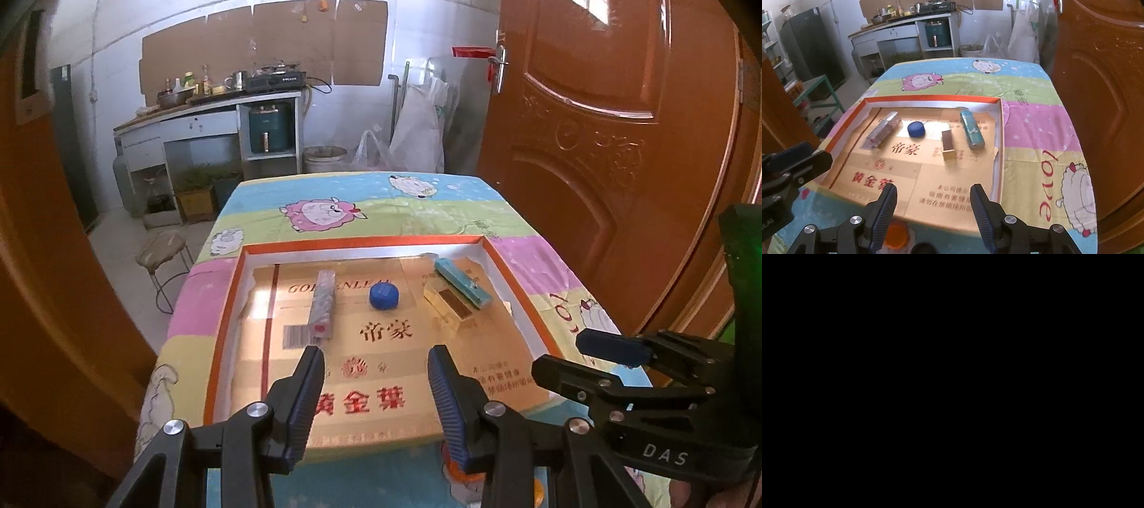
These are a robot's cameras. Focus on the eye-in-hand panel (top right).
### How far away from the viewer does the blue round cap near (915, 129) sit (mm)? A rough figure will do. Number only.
279

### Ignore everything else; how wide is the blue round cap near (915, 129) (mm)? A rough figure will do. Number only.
28

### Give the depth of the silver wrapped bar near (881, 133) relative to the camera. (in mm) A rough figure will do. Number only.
285

